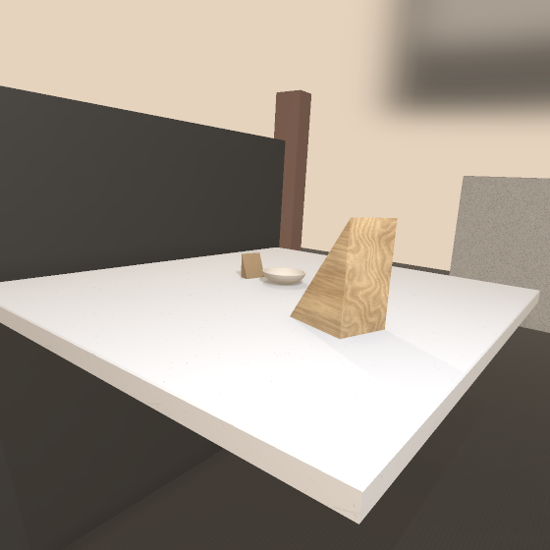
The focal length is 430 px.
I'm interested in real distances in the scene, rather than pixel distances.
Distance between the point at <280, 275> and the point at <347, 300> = 29.9 cm
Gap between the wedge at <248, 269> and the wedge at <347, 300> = 26.0 cm
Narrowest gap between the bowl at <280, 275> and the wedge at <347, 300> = 15.9 cm
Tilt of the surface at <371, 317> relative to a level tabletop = 90 degrees
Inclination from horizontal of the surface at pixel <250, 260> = 67 degrees
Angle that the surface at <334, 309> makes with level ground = 90 degrees
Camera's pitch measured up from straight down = 78 degrees
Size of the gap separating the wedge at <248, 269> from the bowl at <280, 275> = 2.7 cm
